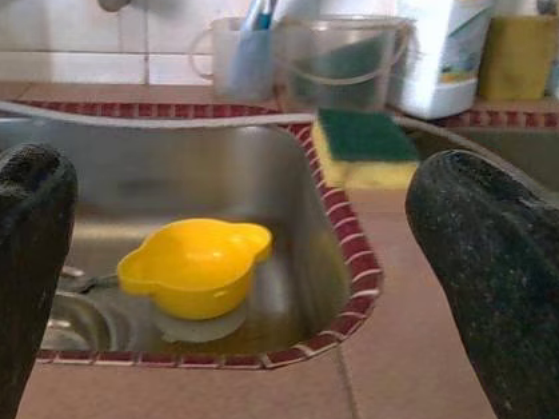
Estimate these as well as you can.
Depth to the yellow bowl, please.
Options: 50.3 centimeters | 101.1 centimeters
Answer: 50.3 centimeters
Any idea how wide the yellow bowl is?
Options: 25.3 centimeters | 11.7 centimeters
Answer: 11.7 centimeters
